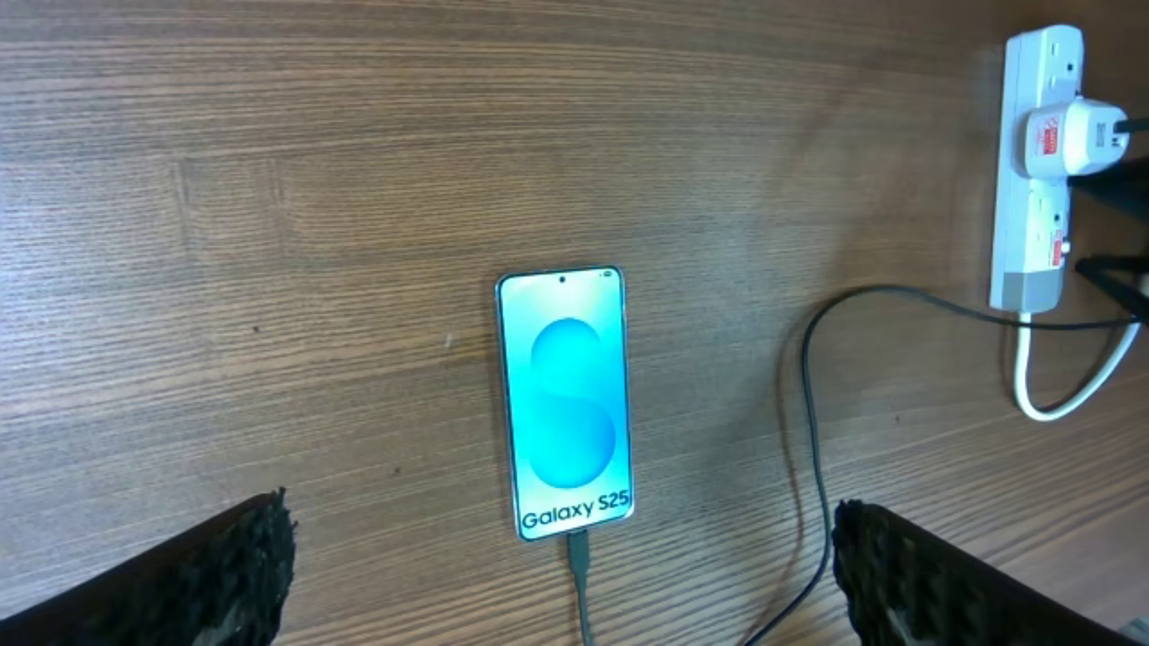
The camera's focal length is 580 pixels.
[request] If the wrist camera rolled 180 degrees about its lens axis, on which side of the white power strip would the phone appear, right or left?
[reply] Right.
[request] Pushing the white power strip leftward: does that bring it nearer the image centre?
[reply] Yes.
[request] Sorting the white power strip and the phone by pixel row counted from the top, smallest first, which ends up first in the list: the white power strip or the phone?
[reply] The white power strip.
